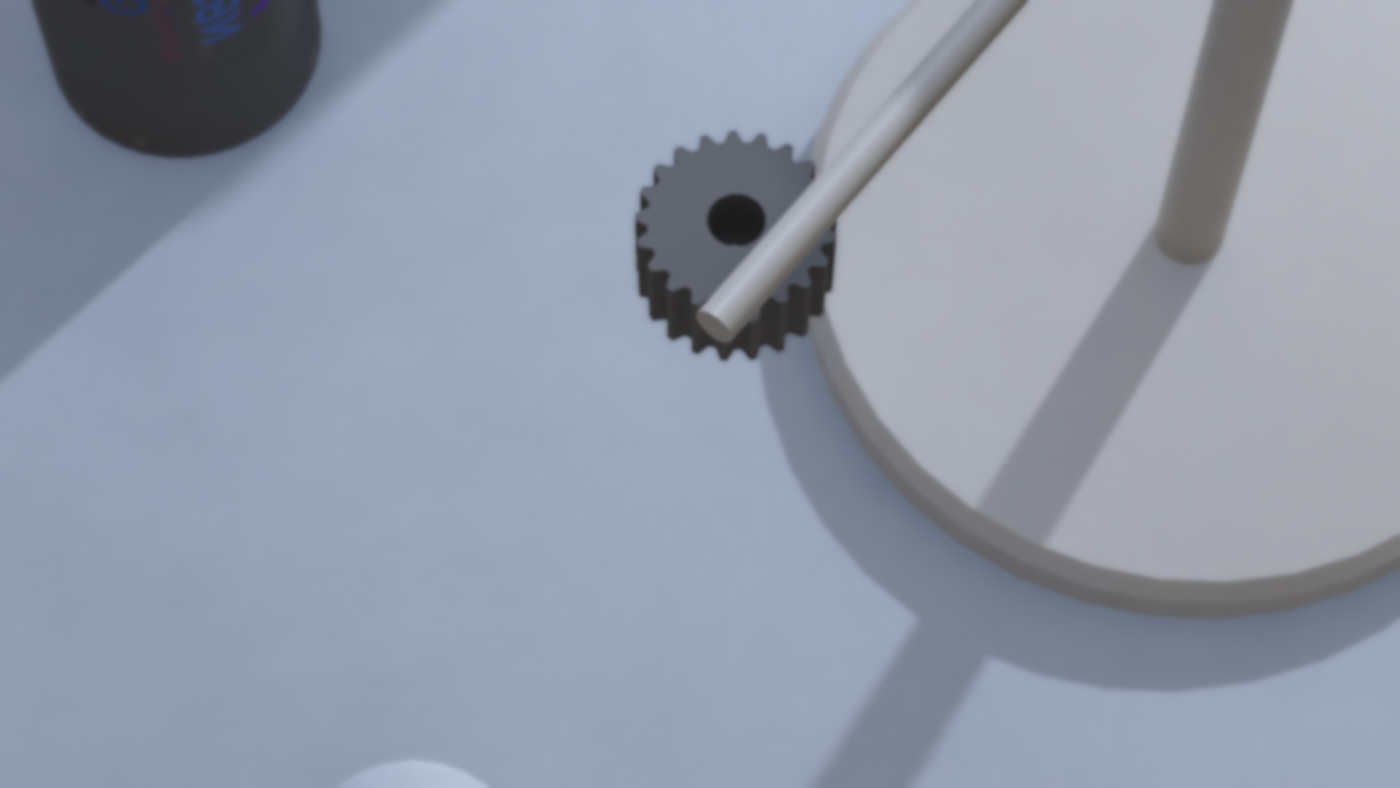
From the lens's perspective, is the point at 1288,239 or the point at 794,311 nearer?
the point at 794,311

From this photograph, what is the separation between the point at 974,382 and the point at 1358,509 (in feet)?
0.24

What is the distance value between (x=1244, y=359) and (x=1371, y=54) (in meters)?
0.07

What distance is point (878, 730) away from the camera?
2.213ft

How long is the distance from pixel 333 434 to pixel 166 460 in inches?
1.24

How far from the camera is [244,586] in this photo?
0.69m

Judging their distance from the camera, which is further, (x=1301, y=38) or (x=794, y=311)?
(x=1301, y=38)

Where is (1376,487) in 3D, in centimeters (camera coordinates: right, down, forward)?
(12.4, 1.7, 68.0)

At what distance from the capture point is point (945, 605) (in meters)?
0.69

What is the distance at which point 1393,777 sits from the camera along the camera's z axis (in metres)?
0.67

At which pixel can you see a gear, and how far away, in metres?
[706, 231], 0.475 metres

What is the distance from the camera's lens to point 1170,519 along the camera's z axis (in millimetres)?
677

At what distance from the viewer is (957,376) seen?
0.69m

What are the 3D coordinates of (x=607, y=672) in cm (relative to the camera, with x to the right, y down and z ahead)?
(-1.7, 5.1, 67.9)

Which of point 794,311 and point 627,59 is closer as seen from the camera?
point 794,311

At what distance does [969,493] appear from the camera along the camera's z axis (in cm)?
67.9

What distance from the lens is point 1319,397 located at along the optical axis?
0.69 m
